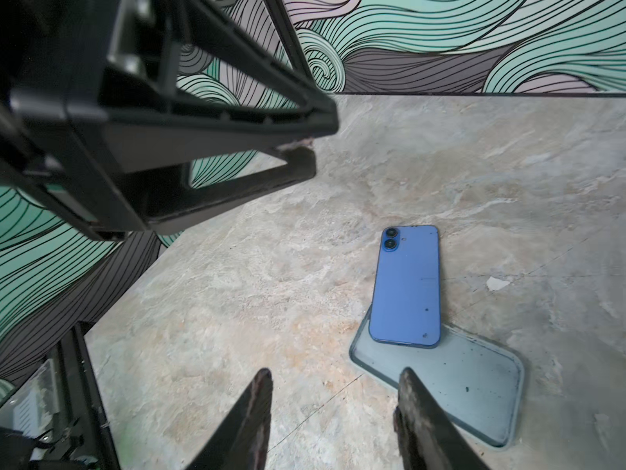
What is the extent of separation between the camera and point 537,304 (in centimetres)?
23.9

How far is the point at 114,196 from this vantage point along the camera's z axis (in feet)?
0.305

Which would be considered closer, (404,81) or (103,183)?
(103,183)

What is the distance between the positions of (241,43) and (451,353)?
28.2 cm

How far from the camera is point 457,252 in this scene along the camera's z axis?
0.304 metres

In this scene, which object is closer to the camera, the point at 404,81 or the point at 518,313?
the point at 518,313

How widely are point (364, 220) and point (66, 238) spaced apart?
1.771ft

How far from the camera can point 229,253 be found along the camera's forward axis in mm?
485

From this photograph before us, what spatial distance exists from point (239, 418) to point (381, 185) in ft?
1.280

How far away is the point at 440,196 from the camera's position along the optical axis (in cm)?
35.6

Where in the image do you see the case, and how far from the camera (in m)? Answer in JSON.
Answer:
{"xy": [463, 386], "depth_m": 0.231}

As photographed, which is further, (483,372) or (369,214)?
(369,214)

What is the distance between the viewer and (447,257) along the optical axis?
0.306 meters

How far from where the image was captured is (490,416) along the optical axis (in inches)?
8.35

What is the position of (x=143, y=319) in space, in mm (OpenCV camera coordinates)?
(-292, 137, 485)

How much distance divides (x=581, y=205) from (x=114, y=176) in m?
0.402

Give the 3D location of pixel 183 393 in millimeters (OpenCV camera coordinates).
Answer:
(-166, 194, 361)

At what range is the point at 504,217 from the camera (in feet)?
0.983
